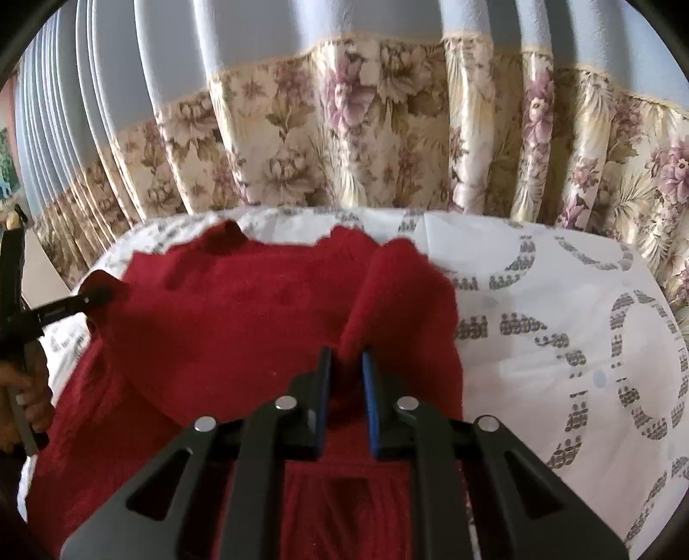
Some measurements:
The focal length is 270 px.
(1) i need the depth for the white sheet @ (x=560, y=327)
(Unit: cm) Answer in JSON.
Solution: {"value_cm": 16.7}
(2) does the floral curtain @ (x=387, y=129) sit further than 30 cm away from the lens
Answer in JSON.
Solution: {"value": true}
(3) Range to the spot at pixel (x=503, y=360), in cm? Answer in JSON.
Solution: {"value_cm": 16.1}
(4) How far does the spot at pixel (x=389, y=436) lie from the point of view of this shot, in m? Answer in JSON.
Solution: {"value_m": 0.067}
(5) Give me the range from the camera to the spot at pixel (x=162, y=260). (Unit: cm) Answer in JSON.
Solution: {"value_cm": 27.5}
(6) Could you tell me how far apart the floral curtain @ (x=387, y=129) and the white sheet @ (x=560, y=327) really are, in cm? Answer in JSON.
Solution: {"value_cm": 37.9}
